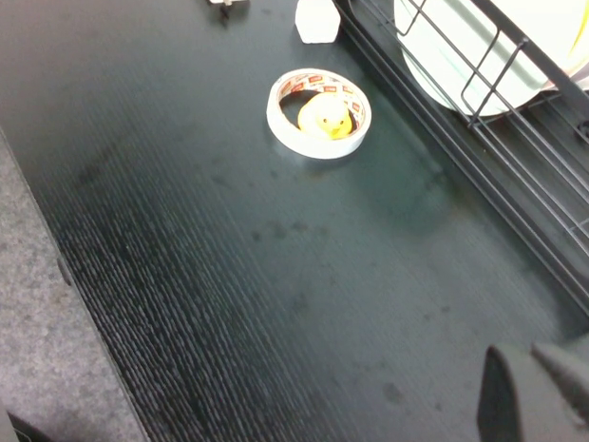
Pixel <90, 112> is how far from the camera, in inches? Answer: 18.9 in
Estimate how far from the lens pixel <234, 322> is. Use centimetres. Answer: 40.7 cm
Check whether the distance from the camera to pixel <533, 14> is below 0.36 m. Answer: no
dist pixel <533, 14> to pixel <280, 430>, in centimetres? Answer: 41.3 cm
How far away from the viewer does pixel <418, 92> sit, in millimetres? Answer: 565 mm
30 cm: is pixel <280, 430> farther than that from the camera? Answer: yes
